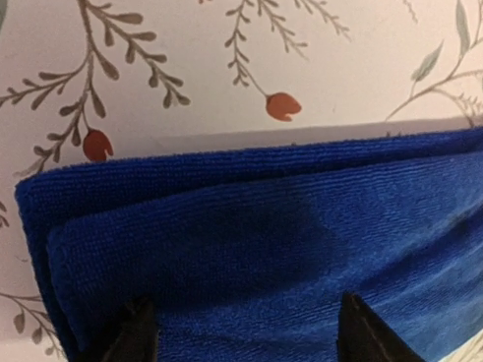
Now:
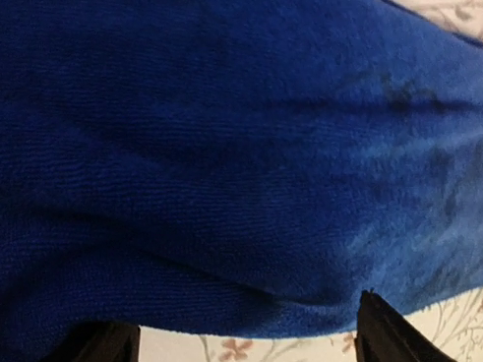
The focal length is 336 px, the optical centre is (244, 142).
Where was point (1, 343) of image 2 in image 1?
moved
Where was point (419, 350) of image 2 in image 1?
on the gripper
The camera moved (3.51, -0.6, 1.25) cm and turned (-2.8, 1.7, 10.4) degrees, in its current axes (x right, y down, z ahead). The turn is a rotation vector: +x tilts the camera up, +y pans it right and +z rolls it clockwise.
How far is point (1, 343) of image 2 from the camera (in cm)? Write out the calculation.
Same point in image 1: it moved, so can't triangulate
Depth by eye ≈ 6.9 cm
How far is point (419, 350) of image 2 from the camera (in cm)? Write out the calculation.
Same point in image 1: it moves with the camera, so can't triangulate
Depth by eye ≈ 5.9 cm
